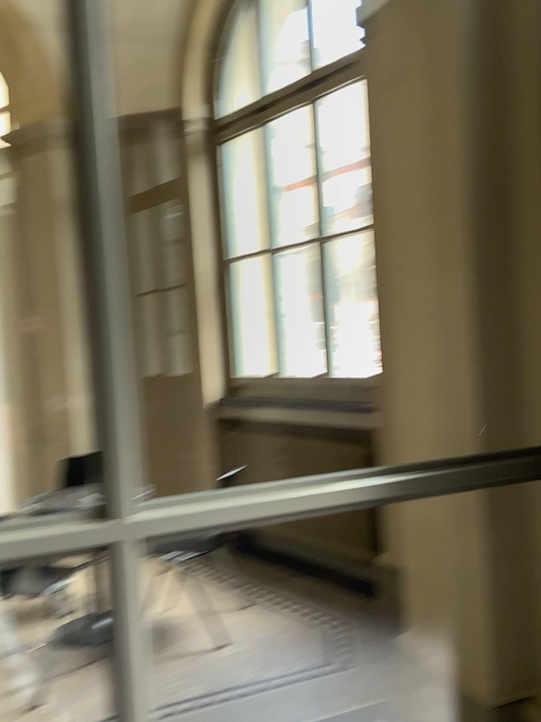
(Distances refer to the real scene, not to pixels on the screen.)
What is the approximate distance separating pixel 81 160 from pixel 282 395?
367 centimetres

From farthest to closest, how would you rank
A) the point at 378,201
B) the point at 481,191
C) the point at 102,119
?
the point at 378,201 > the point at 481,191 > the point at 102,119

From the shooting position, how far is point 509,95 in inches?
95.8

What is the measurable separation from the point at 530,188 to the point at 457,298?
428 millimetres

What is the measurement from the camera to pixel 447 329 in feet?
8.41

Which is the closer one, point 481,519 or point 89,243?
point 89,243

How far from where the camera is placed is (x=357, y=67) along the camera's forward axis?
4063 mm

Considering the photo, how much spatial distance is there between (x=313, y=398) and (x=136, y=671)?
3.37m

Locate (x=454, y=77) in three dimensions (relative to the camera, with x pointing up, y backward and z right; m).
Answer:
(0.95, -2.45, 0.62)

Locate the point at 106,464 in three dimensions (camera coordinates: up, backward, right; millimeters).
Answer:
(-199, -1421, -316)

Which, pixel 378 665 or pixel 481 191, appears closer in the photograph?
pixel 481 191

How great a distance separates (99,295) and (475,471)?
3.09 ft

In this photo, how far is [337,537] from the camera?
4.50m

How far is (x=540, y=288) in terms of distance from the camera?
2371 millimetres

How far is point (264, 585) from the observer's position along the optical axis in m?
4.28

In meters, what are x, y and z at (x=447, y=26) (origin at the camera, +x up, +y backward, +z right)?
(1.14, -2.49, 0.60)

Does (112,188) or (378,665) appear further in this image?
(378,665)

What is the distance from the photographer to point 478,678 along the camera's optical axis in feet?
8.29

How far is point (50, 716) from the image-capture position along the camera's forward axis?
118 inches

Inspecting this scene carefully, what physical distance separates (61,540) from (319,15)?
377cm

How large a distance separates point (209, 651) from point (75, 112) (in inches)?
109

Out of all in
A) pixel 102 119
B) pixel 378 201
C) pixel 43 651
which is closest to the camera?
pixel 102 119

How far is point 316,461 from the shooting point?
4.67 metres
